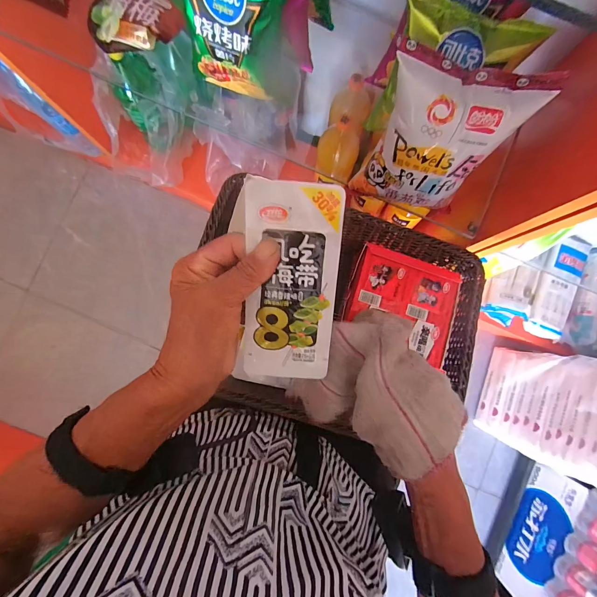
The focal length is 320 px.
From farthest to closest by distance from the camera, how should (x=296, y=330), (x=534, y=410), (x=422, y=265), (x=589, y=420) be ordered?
(x=534, y=410)
(x=589, y=420)
(x=422, y=265)
(x=296, y=330)

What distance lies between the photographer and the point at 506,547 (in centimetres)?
88.3

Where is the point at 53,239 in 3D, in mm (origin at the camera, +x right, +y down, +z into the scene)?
(-786, -188, 1034)

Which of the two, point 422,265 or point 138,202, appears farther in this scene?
point 138,202

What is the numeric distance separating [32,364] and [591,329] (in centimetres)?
160.1

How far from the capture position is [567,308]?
850mm

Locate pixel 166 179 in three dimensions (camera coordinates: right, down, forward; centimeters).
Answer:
(-35.6, -32.0, 86.7)

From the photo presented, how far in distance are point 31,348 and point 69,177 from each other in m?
0.559

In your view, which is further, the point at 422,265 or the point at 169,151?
the point at 169,151

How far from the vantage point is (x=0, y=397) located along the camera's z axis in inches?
39.61

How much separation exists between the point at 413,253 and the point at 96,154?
36.36 inches

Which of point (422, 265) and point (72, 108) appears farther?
point (72, 108)

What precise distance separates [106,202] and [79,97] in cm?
37.6

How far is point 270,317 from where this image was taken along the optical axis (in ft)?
0.827

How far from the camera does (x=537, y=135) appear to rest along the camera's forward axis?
47.2 cm

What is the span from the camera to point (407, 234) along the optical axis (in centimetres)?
46.7

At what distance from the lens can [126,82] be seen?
68.1 cm

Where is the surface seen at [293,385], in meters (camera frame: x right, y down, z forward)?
(-0.006, 0.101, 0.375)

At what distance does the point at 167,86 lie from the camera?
71.3 cm

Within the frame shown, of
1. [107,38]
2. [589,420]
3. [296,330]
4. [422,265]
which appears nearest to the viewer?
[296,330]

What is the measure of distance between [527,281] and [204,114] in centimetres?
91.6

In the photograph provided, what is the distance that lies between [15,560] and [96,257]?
954 millimetres

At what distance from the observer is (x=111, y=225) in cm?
102.6
